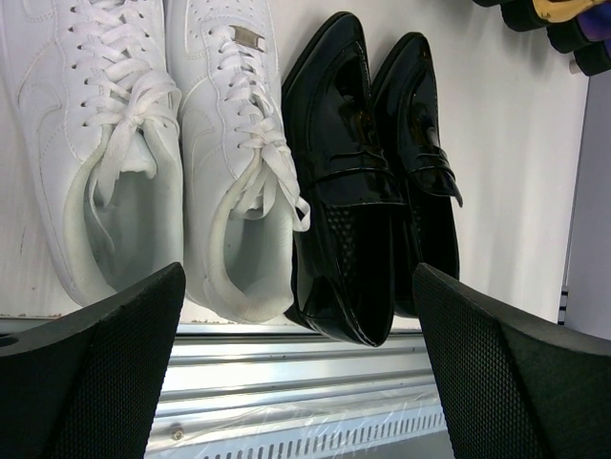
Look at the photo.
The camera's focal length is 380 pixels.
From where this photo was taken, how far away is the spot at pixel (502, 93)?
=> roughly 55.4 centimetres
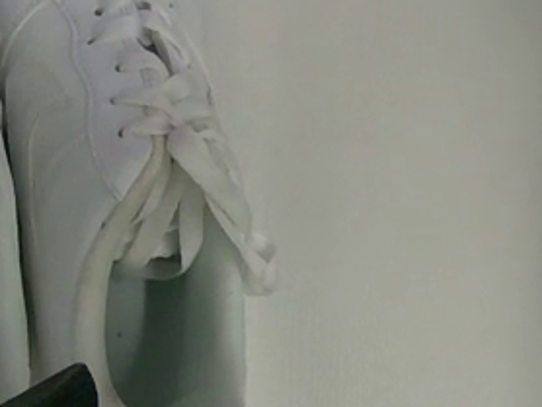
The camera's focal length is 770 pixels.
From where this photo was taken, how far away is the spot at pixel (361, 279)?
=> roughly 41.4 centimetres
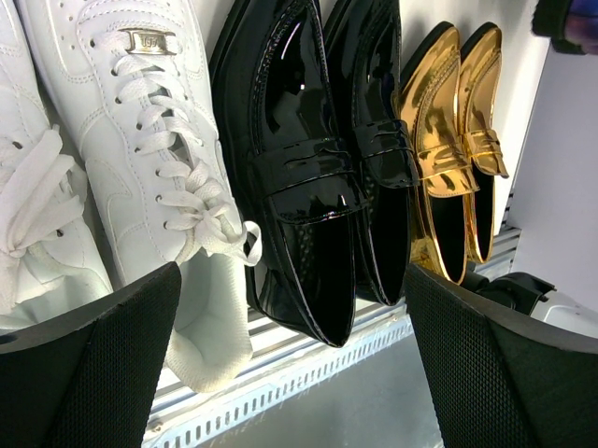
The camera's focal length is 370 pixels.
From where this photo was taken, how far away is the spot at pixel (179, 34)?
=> roughly 19.3 centimetres
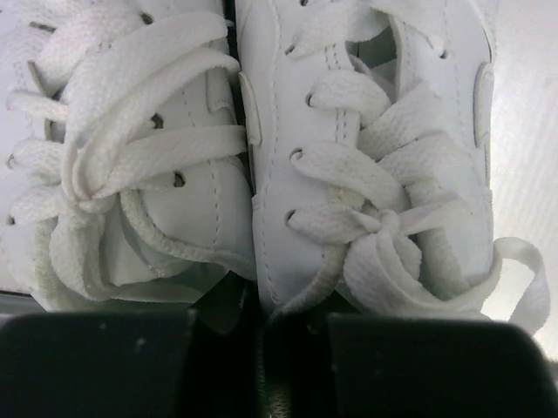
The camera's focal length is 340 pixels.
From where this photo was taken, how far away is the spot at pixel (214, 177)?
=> roughly 10.5 centimetres
